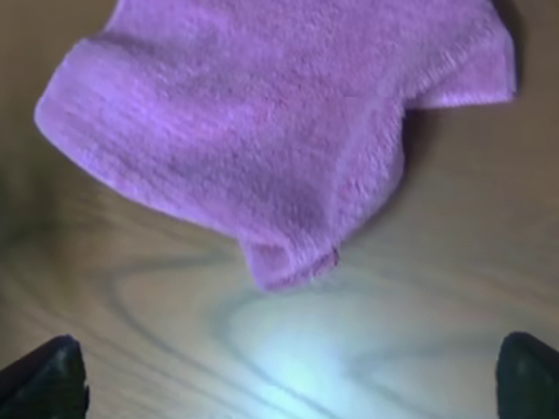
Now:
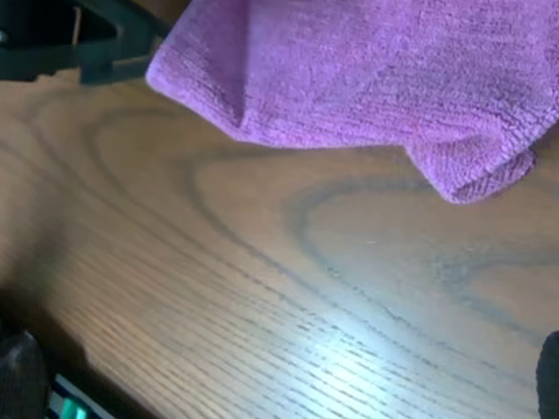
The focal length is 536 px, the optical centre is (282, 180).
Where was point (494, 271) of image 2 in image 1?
[398, 363]
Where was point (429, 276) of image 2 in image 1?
[345, 372]
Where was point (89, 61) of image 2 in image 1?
moved
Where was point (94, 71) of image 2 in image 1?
moved
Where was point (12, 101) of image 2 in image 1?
out of view
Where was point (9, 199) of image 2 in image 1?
out of view
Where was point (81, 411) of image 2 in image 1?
out of view
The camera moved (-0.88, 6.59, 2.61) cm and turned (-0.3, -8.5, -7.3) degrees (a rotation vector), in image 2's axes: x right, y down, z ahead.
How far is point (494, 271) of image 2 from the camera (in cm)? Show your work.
Match in image 1: (398, 363)
Lens distortion: small
With the camera's turn undone = (398, 363) rotated by (0.3, 8.5, 7.3) degrees = (459, 386)
Shift in y = 386 − 271 = 115 px
Pixels from centre = 386 − 180 = 206 px
Depth = (focal length × move down − pixels from centre × move ahead) ÷ shift = (536 × 6.59 − 206 × 2.61) ÷ 115 = (3532.24 − 537.66) ÷ 115 = 2994.58 ÷ 115 = 26.0 cm
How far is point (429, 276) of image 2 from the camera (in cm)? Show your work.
Match in image 1: (345, 372)
Lens distortion: small
With the camera's turn undone = (345, 372) rotated by (0.3, 8.5, 7.3) degrees = (402, 385)
Shift in y = 385 − 276 = 109 px
Pixels from centre = 385 − 180 = 205 px
Depth = (focal length × move down − pixels from centre × move ahead) ÷ shift = (536 × 6.59 − 205 × 2.61) ÷ 109 = (3532.24 − 535.05) ÷ 109 = 2997.19 ÷ 109 = 27.5 cm
